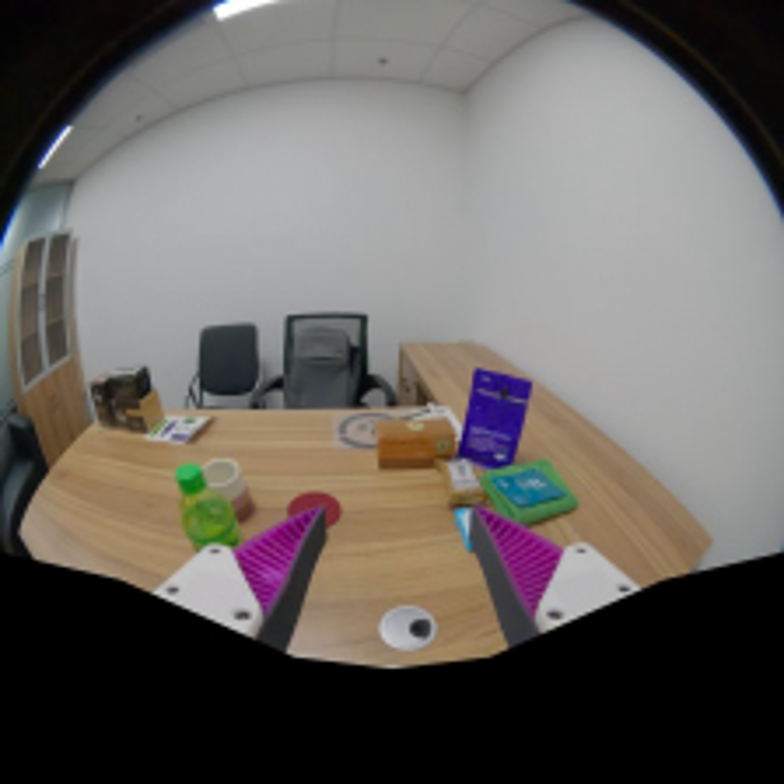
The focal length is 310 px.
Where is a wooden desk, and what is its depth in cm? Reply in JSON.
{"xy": [351, 579], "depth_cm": 35.0}
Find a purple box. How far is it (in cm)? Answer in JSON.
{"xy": [498, 414], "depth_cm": 57.2}
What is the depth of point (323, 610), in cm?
29.7
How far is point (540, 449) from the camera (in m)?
0.660
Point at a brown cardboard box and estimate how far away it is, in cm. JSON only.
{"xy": [414, 442], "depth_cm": 56.6}
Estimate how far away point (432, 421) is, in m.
0.611
